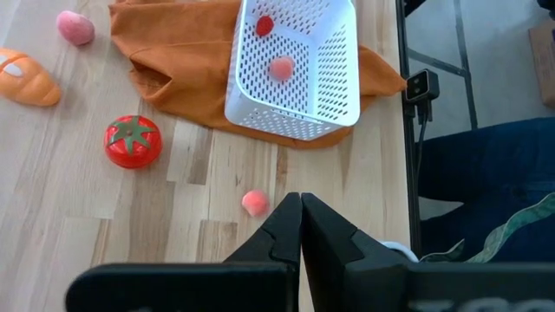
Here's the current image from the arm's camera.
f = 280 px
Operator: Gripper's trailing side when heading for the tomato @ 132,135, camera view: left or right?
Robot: right
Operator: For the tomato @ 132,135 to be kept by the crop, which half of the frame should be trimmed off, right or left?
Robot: right
